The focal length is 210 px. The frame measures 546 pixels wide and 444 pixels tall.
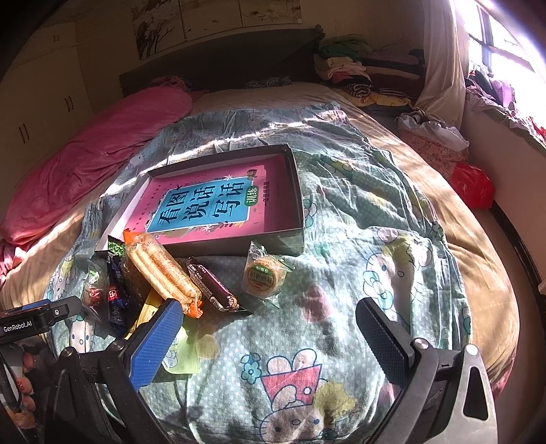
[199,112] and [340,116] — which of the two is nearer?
[340,116]

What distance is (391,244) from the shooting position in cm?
22.3

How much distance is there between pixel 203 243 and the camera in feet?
0.70

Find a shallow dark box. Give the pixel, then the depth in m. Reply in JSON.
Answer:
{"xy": [293, 239], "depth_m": 0.213}

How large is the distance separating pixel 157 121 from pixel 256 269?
0.90 metres

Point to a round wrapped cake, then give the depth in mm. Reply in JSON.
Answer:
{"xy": [262, 276], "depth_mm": 192}

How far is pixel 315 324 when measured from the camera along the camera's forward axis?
17.2 cm

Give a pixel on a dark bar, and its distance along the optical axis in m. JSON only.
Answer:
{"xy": [211, 286], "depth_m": 0.187}

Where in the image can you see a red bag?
[472, 186]

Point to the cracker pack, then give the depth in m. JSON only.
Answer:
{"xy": [160, 269], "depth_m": 0.168}

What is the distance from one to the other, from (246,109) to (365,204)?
0.54 meters

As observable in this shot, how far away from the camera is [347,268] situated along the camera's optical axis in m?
0.20

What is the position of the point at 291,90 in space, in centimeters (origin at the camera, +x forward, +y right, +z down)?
(108.0, 13.4, -94.1)

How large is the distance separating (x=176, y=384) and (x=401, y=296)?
0.791 feet

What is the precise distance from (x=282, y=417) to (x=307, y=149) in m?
0.44

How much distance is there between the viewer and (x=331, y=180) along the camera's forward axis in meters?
0.30

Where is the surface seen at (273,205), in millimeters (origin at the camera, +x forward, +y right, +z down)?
(280, 5, -46)

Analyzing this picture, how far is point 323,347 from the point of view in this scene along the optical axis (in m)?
0.16

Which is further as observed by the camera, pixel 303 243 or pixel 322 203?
pixel 322 203

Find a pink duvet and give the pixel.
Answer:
[88, 164]

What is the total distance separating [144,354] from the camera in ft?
0.21

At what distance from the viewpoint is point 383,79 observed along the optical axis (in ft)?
3.52

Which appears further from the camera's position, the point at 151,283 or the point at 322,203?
the point at 322,203
